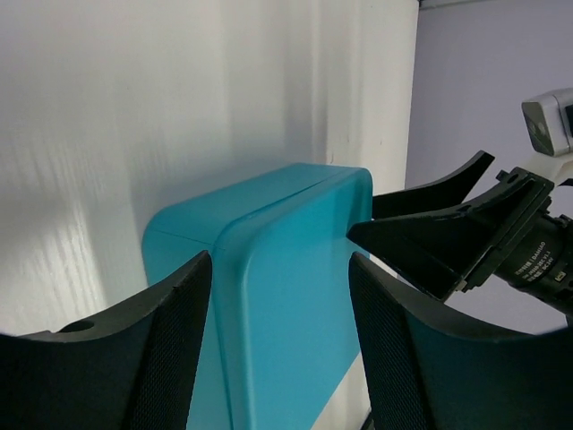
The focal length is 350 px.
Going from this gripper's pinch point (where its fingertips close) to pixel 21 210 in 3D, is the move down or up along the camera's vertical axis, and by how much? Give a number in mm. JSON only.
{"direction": "up", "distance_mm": 21}

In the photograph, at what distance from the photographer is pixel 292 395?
22.0cm

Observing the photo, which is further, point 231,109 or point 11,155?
point 231,109

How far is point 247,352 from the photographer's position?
174mm

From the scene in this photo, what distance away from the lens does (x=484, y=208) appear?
0.217 metres

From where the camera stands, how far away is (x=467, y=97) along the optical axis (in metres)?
0.621

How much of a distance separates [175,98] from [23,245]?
104 mm

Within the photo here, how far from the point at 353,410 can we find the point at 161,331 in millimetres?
573

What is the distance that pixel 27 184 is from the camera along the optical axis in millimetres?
140

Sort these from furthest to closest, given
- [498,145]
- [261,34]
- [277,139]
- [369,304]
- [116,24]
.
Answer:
[498,145], [277,139], [261,34], [116,24], [369,304]

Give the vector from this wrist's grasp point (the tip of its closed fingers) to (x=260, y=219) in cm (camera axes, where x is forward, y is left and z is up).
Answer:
(2.9, 1.0, 1.7)

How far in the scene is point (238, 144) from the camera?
24.4 centimetres

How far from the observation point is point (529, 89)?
571 mm

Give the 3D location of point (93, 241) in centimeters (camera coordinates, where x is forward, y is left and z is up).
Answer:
(16.7, 9.3, -1.2)

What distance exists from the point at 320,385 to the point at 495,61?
601mm

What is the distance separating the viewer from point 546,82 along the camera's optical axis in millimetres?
558

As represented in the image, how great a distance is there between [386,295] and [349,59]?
330 mm

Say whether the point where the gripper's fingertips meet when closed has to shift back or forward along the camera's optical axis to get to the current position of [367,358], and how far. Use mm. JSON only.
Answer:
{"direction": "back", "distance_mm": 31}

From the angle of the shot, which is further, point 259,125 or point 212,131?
point 259,125

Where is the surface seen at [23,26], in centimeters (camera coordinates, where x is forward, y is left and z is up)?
(13.2, 10.0, 7.2)

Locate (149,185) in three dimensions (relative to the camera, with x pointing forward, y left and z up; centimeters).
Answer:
(18.9, 7.4, 1.7)

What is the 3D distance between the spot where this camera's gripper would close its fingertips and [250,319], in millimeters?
40

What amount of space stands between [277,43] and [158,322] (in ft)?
0.781

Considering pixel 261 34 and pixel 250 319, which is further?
pixel 261 34

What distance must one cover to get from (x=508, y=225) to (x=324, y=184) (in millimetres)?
115

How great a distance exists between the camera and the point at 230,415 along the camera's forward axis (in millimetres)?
195

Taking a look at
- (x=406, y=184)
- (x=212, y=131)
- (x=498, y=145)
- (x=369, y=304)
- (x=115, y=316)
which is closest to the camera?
(x=115, y=316)
